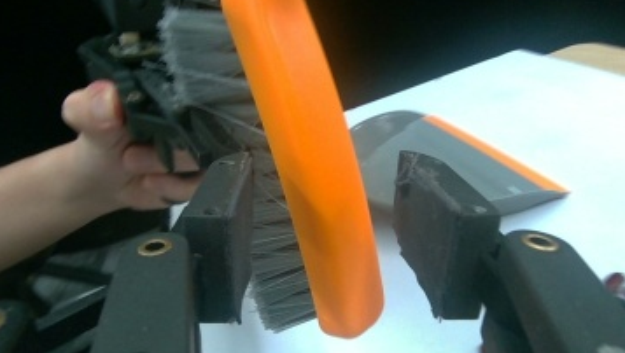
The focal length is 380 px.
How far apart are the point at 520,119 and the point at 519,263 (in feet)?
1.221

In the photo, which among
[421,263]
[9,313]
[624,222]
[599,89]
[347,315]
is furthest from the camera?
[599,89]

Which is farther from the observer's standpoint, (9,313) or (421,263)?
(421,263)

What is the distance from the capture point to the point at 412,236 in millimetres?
95

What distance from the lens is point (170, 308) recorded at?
0.057 m

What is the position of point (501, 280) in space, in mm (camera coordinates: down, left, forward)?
(19, -35, 71)

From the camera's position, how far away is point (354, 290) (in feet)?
0.324

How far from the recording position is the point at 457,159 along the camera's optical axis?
35.3 cm

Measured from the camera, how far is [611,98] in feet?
1.259

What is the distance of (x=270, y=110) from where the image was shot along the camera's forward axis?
0.335 ft

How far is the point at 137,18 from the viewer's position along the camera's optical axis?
18.7cm

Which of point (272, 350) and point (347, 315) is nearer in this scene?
point (347, 315)

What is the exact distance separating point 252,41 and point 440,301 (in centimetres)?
7.7

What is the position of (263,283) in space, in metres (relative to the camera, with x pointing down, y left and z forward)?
(0.040, 0.018, 0.139)

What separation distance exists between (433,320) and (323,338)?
6.9 cm

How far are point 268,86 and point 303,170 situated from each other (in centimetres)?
2.7

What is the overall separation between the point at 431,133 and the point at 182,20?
11.84 inches

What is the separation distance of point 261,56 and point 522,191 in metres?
0.265

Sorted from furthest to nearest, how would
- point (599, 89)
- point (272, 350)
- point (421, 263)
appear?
point (599, 89)
point (272, 350)
point (421, 263)

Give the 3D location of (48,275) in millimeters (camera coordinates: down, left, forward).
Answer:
(351, 940, 1296)

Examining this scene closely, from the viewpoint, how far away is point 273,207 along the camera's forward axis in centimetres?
13.3

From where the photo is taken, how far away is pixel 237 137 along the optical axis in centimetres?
14.9

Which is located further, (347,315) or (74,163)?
(74,163)
